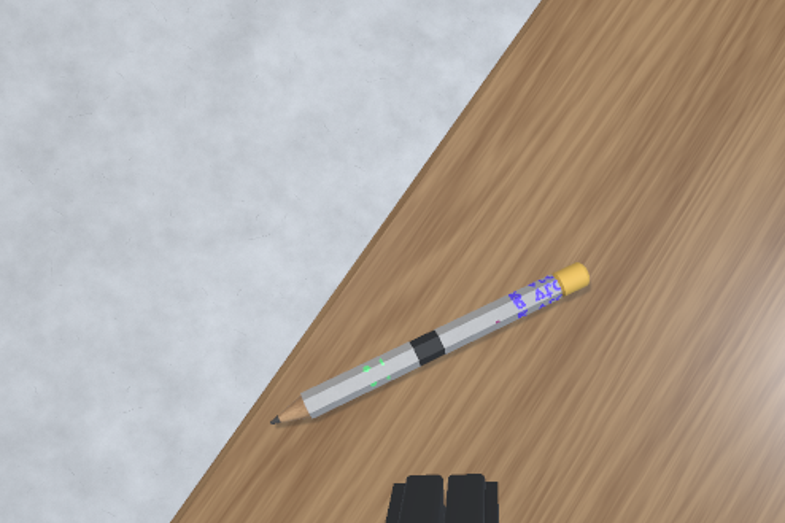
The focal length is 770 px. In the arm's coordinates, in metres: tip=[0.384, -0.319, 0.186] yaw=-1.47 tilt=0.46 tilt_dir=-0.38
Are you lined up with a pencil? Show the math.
Pencil: at (434, 344)
Where the gripper would land: (398, 436)
Offset right in the image ≈ 0.010 m
Offset up in the image ≈ 0.027 m
Image right, in the arm's axes = (cos(yaw), sin(yaw)) = (cos(-1.47), sin(-1.47)) = (0.101, -0.995)
Image up, in the arm's axes = (-sin(yaw), cos(yaw)) = (0.995, 0.101)
Move = offset right × image right + offset up × image up = 0.010 × (0.101, -0.995) + 0.027 × (0.995, 0.101) = (0.028, -0.007) m
New position = tip + move = (0.384, -0.319) + (0.028, -0.007) = (0.412, -0.326) m
Distance to move = √(0.028² + (-0.007)²) = 0.029 m
Lined up (within 0.02 m)? 0.029 ≥ 0.02, so no
